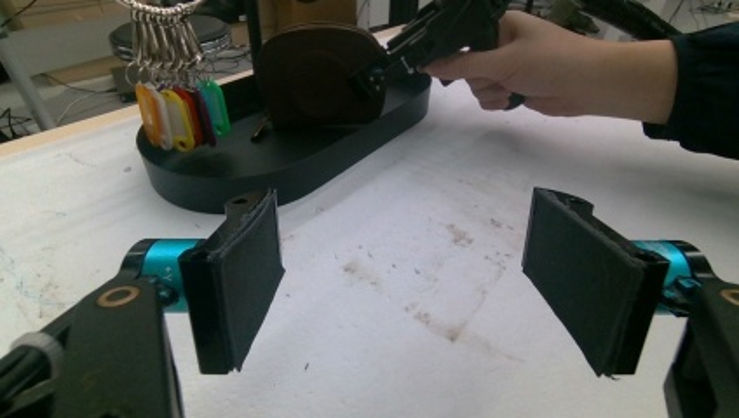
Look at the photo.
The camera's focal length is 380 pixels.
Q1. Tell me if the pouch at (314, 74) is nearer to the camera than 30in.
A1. Yes.

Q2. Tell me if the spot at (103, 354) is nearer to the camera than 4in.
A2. Yes.

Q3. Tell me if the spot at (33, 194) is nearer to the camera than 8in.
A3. No.

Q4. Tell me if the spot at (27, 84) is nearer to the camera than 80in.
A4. Yes.

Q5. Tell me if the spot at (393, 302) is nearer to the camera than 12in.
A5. Yes.

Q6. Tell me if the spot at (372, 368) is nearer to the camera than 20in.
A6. Yes.

